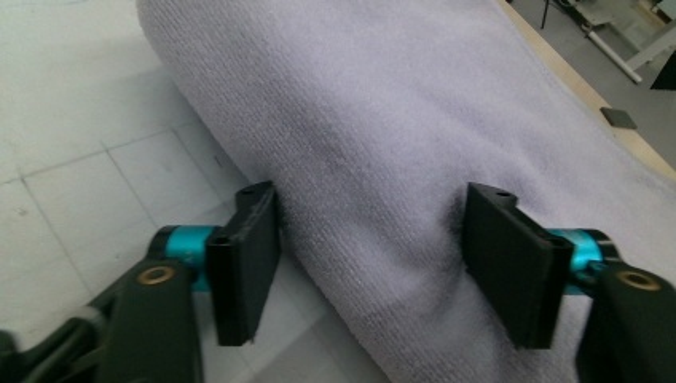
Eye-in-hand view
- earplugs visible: No.
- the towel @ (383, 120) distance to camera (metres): 0.091
